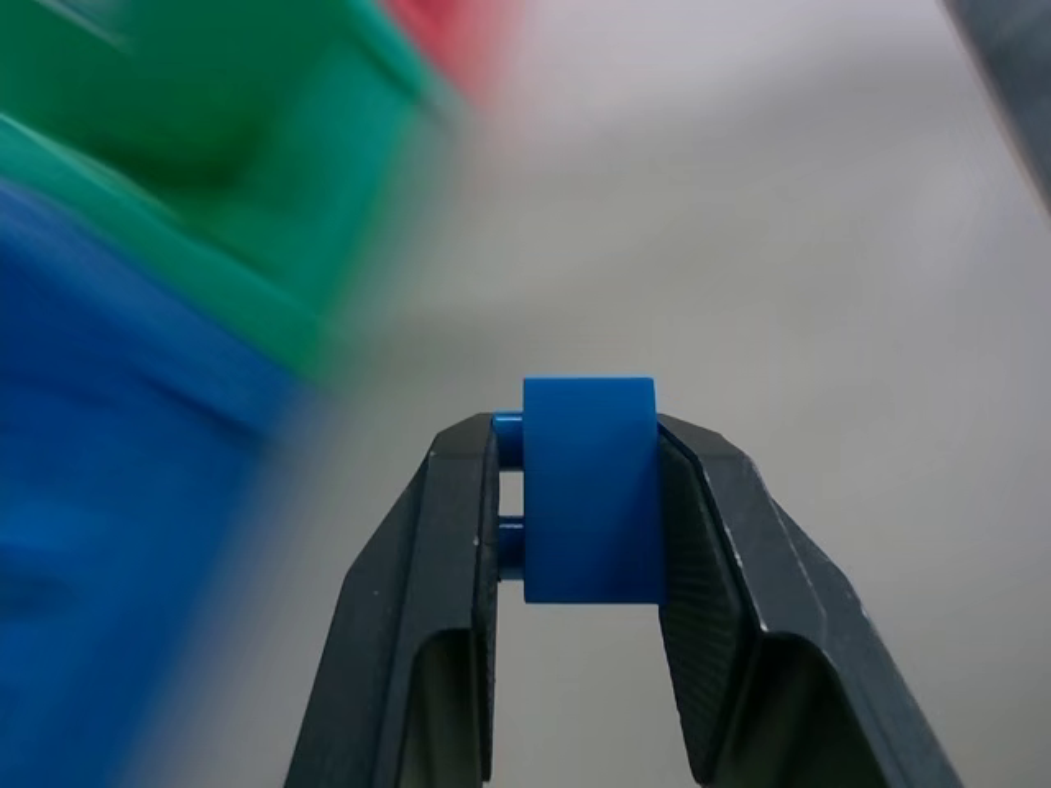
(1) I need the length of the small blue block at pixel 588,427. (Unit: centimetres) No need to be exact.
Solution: 3
